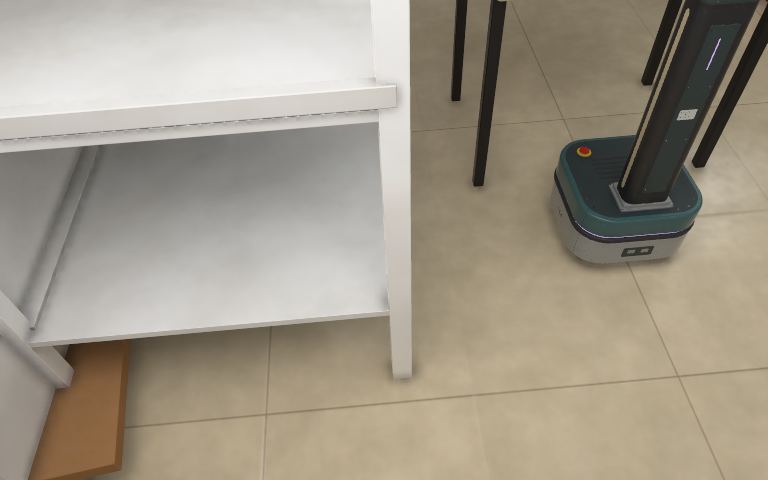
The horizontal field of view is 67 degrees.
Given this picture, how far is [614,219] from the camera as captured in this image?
1.79 m

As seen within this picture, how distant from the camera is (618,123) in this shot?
8.046ft

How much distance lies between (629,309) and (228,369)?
4.156 feet

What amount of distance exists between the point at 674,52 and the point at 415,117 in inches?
48.55

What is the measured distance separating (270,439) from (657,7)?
2848 mm

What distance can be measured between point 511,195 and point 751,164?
0.95 m

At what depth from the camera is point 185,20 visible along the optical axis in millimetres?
1210

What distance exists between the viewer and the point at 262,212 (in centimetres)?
169.4

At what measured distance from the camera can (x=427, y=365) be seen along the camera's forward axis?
1761 millimetres

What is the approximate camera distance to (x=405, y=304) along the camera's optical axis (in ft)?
4.72

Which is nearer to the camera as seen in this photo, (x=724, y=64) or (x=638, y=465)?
(x=724, y=64)

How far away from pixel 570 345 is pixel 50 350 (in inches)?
57.74

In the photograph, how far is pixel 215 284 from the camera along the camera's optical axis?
1532 millimetres

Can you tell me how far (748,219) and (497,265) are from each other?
0.93 metres

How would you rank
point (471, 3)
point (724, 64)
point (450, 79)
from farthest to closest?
1. point (471, 3)
2. point (450, 79)
3. point (724, 64)

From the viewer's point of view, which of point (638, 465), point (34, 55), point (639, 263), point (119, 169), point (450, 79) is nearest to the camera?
point (34, 55)

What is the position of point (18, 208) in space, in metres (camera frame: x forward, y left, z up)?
(1.516, 0.946, 0.082)

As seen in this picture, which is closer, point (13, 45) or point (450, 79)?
point (13, 45)

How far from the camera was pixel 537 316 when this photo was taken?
1.86 meters

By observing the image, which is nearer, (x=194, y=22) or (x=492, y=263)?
(x=194, y=22)

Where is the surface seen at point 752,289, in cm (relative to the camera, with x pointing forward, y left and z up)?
(189.2, -119.0, -16.0)

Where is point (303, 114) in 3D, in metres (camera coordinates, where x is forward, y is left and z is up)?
(0.975, 0.134, 0.209)

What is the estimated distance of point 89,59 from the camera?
1.13 meters
